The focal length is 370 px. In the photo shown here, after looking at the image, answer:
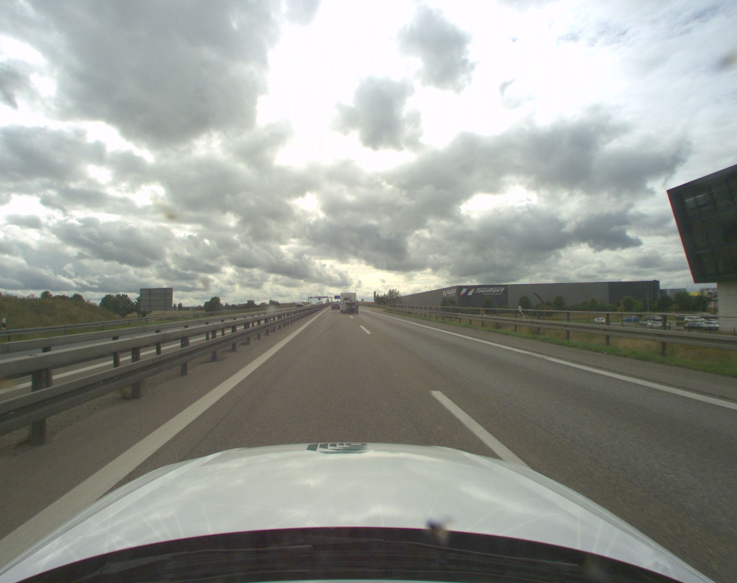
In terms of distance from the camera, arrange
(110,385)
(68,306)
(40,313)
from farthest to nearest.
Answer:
(68,306)
(40,313)
(110,385)

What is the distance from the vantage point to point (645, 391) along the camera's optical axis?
21.5ft

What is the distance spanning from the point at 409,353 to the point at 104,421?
317 inches

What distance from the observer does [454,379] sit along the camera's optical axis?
733 centimetres

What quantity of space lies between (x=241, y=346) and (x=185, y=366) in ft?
17.2

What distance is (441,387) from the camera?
6.62 meters

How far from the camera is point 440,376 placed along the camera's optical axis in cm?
762

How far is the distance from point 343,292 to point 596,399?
46324mm

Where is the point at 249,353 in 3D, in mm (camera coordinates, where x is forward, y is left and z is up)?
(11053, 3731, -1887)

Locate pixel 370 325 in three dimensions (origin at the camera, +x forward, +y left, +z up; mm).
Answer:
(23549, -38, -2153)

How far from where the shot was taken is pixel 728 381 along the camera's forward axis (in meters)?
7.46

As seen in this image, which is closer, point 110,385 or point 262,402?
point 110,385

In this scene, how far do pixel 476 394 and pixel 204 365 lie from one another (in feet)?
21.3

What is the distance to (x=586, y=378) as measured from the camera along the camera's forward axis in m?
7.55

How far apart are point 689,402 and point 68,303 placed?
5765 centimetres

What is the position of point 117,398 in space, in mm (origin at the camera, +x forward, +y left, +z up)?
(5570, 4105, -1717)

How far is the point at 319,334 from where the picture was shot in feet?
57.7

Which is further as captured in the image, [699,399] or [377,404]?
[699,399]

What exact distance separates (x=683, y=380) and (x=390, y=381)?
5403mm

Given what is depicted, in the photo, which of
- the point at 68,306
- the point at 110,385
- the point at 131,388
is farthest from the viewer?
the point at 68,306

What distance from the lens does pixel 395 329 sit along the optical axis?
20251mm

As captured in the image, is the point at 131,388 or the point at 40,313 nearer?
the point at 131,388

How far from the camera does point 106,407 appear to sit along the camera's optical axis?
16.9ft
